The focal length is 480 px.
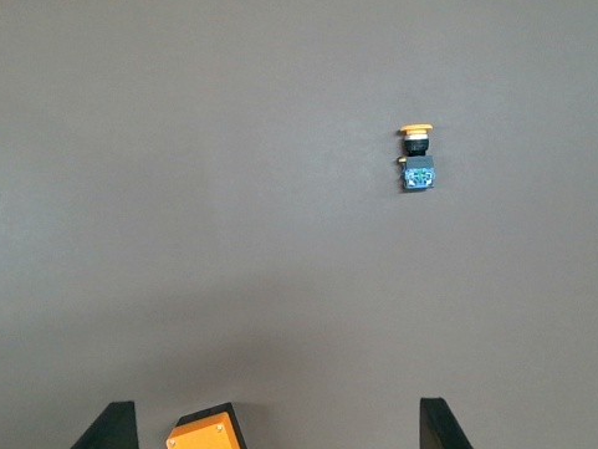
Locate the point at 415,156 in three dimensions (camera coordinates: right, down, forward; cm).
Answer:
(14.2, -8.3, 58.2)

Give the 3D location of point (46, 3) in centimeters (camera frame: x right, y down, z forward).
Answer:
(-31.3, -27.4, 60.4)

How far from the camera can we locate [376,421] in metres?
0.619

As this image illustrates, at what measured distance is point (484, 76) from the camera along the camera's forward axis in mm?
597

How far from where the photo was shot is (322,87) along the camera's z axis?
60.2cm

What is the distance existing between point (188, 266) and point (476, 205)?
374 mm

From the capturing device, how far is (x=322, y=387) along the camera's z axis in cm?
61.8

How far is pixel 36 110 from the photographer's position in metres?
0.610

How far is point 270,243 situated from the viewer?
2.006 feet

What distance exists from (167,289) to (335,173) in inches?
10.21

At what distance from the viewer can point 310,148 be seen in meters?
0.606

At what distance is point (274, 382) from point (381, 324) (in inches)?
6.20

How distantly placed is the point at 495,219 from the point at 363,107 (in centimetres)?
21.9

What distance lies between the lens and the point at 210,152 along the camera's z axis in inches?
23.93

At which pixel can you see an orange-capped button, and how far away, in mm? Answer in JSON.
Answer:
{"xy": [415, 157], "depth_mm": 577}
